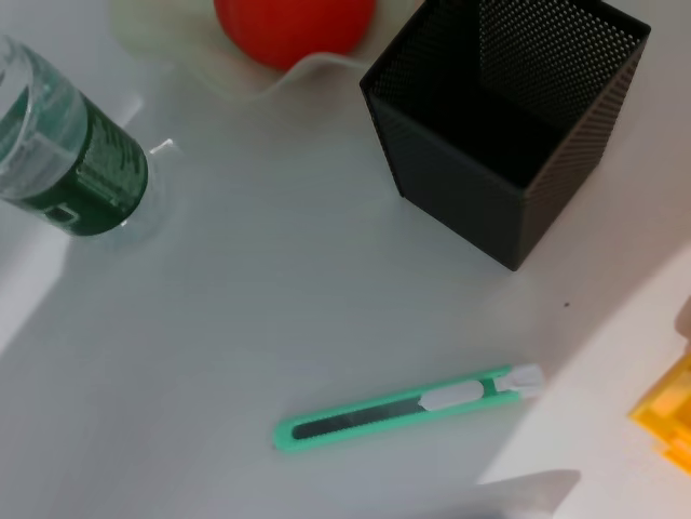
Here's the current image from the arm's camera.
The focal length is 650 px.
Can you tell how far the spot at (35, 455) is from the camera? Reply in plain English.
Measured from the camera, the spot at (35, 455) is 338 mm away.
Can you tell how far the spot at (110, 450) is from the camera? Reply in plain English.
Measured from the camera, the spot at (110, 450) is 331 mm away.
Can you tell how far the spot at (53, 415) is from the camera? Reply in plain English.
Measured from the camera, the spot at (53, 415) is 342 mm away.
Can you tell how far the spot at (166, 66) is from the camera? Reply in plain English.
Measured from the camera, the spot at (166, 66) is 390 mm away.
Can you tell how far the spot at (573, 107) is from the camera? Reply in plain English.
Measured from the camera, the spot at (573, 107) is 298 mm away.
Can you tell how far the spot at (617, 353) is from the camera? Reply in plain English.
Measured from the camera, the spot at (617, 353) is 296 mm away.
